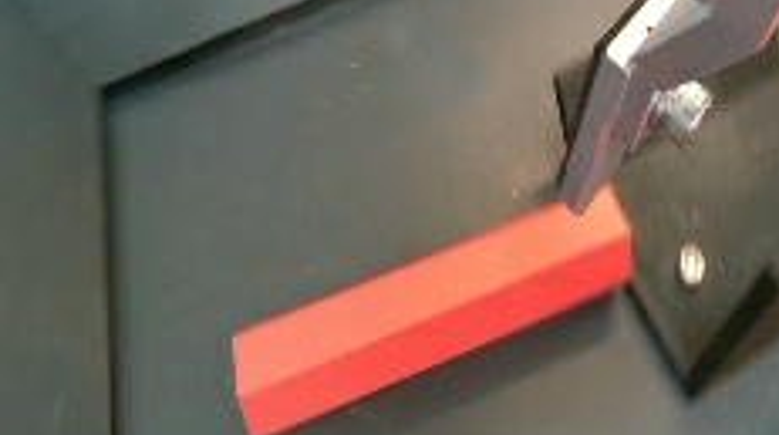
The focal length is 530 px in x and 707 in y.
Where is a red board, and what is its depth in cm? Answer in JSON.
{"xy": [301, 365], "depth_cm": 18.4}
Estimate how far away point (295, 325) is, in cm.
19.1
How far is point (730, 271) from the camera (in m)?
0.213
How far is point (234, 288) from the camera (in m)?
0.232
